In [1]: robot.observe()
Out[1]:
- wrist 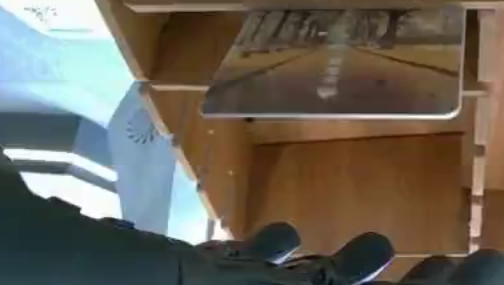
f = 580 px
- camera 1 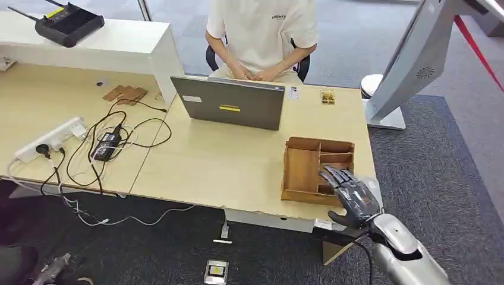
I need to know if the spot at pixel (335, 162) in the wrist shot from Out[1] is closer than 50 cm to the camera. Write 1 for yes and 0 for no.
1
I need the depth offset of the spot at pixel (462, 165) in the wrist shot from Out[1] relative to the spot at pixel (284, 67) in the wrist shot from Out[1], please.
~9.2 cm
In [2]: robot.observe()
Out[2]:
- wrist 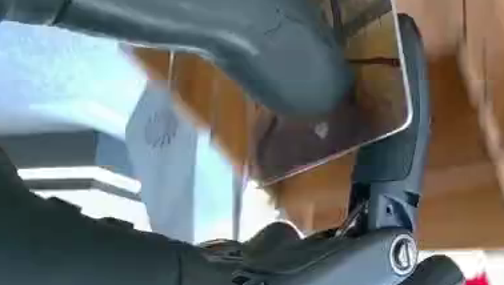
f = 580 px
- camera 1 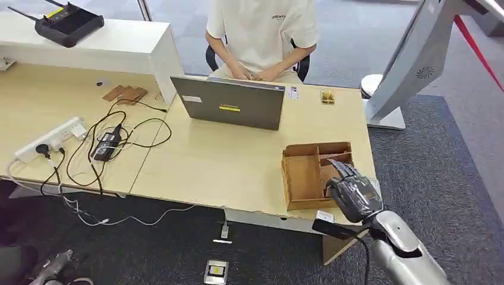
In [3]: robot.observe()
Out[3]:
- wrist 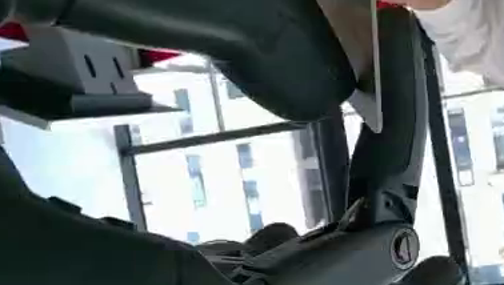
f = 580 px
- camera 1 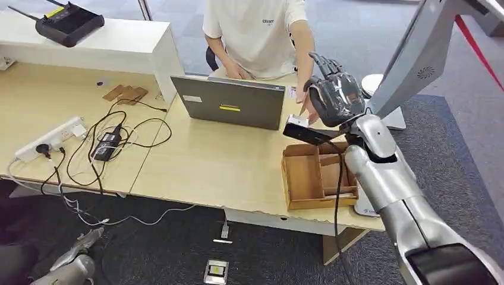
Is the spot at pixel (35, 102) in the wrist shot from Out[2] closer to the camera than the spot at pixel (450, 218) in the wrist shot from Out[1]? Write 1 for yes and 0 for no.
0
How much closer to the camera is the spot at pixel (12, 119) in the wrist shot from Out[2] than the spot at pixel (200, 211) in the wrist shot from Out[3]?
59.6 cm
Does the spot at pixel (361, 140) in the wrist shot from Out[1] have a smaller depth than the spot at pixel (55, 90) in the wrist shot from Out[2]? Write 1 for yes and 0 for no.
1
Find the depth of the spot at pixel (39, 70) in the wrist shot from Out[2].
~253.8 cm
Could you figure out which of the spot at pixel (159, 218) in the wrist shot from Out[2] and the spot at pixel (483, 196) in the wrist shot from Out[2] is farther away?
the spot at pixel (159, 218) in the wrist shot from Out[2]
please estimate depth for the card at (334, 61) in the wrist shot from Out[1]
~12.4 cm
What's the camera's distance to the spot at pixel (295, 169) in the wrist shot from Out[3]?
~354.9 cm
